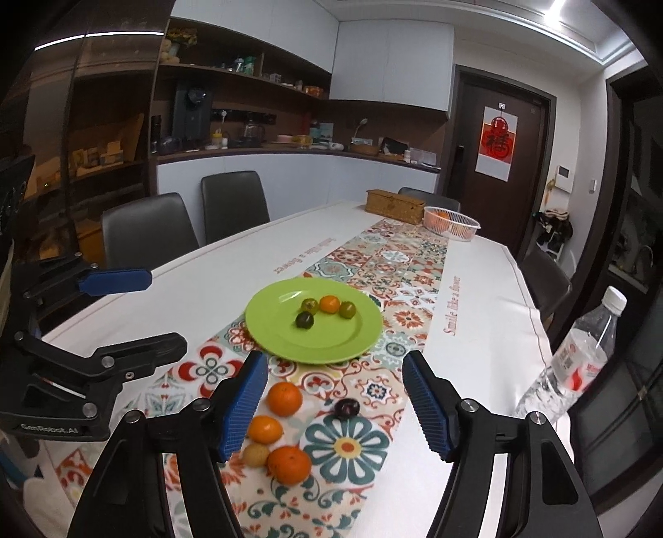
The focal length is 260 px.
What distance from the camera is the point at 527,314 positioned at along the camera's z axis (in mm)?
508

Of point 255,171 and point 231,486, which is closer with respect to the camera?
point 231,486

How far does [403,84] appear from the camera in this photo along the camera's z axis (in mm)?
1482

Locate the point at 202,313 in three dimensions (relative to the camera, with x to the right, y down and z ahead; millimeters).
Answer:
(-230, 49, 398)

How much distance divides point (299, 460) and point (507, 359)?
38.8 cm

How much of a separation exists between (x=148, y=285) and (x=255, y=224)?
1.182 meters

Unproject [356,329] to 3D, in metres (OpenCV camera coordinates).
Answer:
(0.034, 0.071, 0.400)

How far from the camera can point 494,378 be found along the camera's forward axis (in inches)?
13.08

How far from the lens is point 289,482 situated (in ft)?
0.571

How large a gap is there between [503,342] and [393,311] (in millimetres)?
236

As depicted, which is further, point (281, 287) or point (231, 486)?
point (281, 287)

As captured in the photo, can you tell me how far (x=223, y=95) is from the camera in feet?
4.075

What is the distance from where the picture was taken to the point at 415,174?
1805 millimetres

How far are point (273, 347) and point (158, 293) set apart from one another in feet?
0.973

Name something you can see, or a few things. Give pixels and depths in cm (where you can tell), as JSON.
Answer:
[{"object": "dark plum", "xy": [346, 408], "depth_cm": 25.8}, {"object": "water bottle", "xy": [579, 360]}, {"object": "green plate", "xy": [331, 343], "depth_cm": 37.1}]

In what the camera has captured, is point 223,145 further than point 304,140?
No

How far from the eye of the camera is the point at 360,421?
265 mm

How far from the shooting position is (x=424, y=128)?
5.968ft
